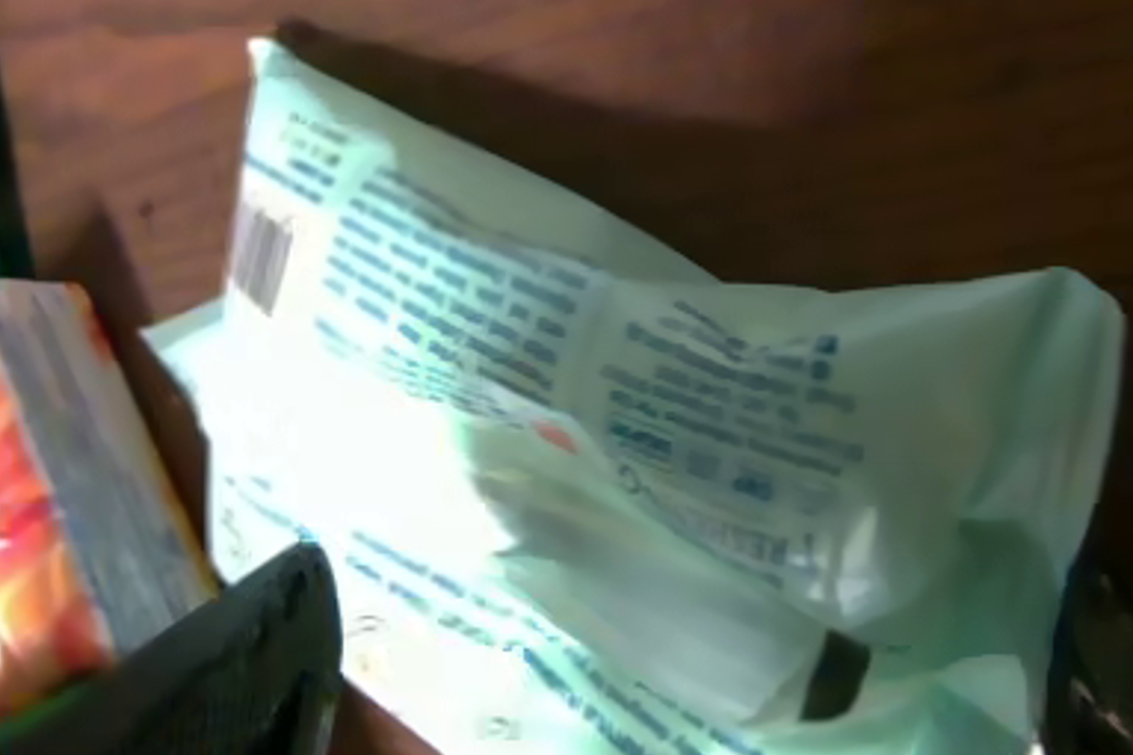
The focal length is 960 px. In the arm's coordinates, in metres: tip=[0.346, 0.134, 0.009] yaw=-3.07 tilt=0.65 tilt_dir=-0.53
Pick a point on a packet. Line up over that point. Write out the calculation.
Packet: at (619, 427)
Going straight down, the gripper lands at: (698, 602)
Error right in the picture ~ -0.010 m
Error up in the picture ~ 0.017 m
Picture right, in the arm's axes = (cos(yaw), sin(yaw)) = (cos(-3.07), sin(-3.07)) = (-0.997, -0.072)
Picture up, in the arm's axes = (-sin(yaw), cos(yaw)) = (0.072, -0.997)
Move = error right * picture right + error up * picture up = -0.010 * (-0.997, -0.072) + 0.017 * (0.072, -0.997) = (0.011, -0.016) m
New position = tip + move = (0.346, 0.134) + (0.011, -0.016) = (0.357, 0.118) m
Distance to move = sqrt(0.011**2 + (-0.016)**2) = 0.019 m
Lined up before the move (within 0.02 m)? 0.019 < 0.02, so yes
